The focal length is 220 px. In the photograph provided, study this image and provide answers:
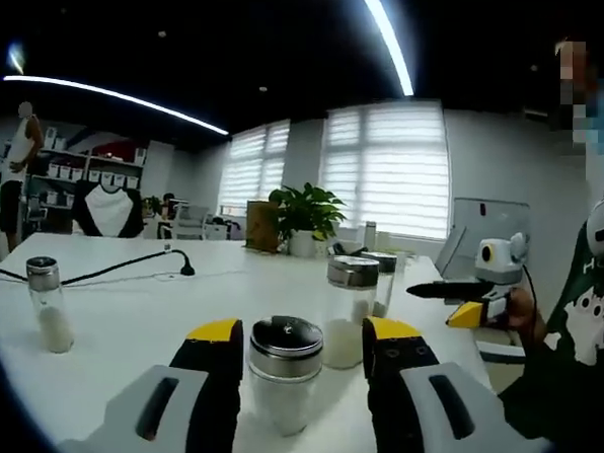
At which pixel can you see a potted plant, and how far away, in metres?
[304,219], 0.979 metres

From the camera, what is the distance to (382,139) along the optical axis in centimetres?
236.0

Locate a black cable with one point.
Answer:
[122,267]

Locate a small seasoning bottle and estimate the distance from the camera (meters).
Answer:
(286, 376), 0.094 meters

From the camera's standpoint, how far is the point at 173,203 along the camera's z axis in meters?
2.835

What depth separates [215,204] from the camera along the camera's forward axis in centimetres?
413.6

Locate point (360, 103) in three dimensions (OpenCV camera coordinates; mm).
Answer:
(795, -1688, 2511)

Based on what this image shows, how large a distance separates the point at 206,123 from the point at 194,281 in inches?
145.09

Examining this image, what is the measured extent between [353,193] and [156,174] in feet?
13.667

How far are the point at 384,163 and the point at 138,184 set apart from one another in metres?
4.637

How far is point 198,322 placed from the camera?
245 millimetres

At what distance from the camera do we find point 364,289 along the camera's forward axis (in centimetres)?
18.9

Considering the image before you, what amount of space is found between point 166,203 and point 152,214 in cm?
47.0

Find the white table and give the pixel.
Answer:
(126, 330)

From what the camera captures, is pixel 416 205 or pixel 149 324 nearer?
pixel 149 324

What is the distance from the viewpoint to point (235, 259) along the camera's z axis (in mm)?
735

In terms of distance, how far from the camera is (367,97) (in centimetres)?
245.2

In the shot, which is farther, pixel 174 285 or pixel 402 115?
pixel 402 115

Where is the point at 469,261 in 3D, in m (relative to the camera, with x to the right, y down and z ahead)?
(1.491, 0.316, 1.448)

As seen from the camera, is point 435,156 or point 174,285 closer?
point 174,285

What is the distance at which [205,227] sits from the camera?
2.656m
